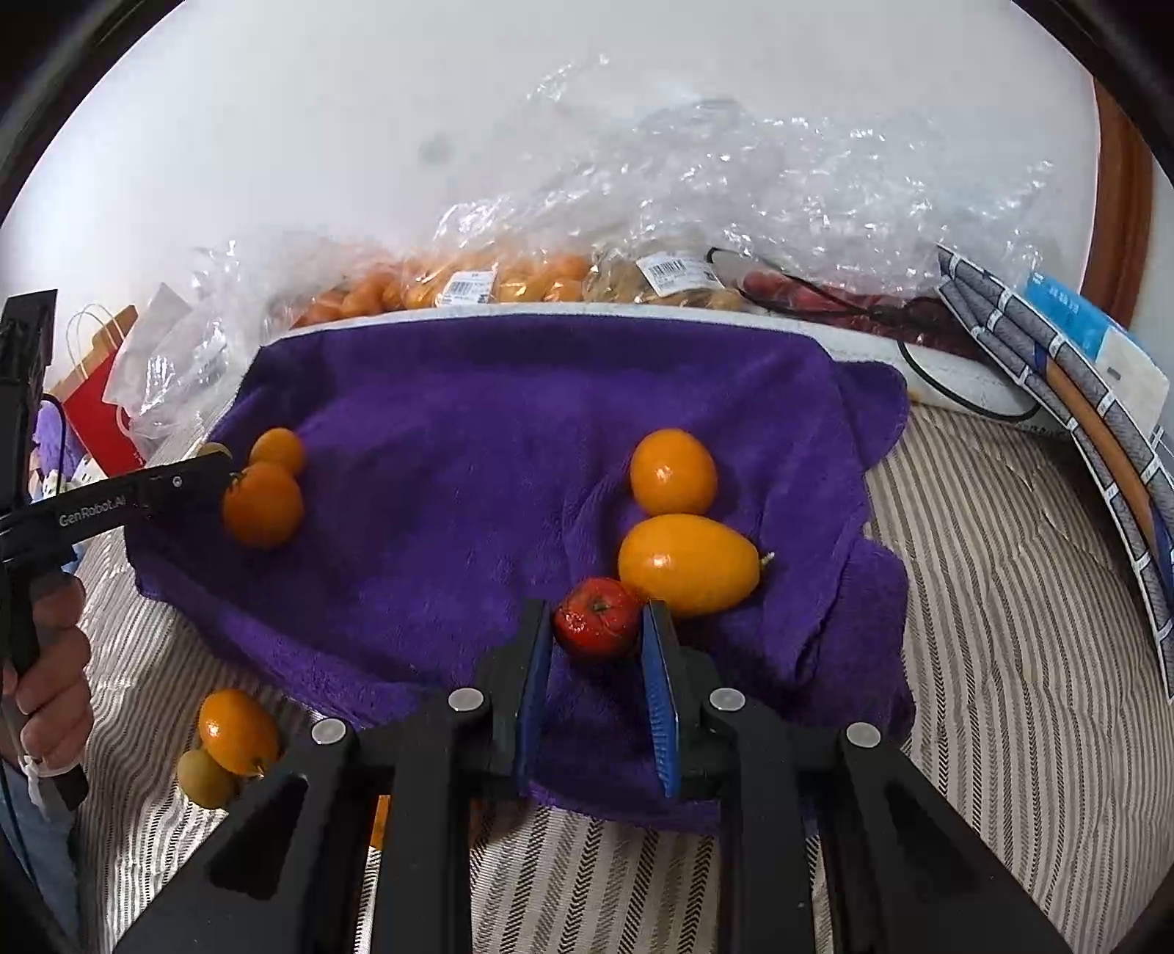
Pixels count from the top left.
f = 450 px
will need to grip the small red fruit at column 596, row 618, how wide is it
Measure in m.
0.022m.
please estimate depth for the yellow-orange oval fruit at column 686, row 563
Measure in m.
0.123m.
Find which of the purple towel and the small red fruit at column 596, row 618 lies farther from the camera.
The purple towel.
